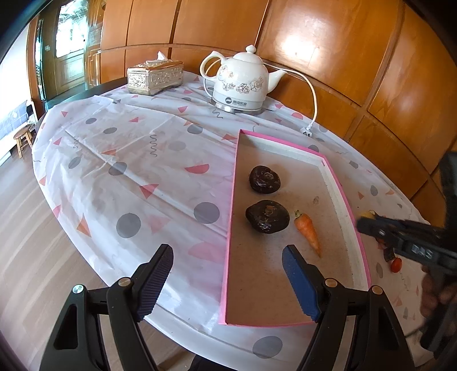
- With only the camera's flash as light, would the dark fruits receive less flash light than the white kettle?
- No.
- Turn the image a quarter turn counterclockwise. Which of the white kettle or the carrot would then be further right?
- The carrot.
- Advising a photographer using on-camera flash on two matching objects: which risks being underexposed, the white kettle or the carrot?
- The white kettle.
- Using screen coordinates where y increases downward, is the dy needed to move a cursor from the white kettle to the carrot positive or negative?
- Positive.
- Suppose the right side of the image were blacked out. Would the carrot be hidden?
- Yes.
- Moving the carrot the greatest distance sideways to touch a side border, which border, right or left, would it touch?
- Left.
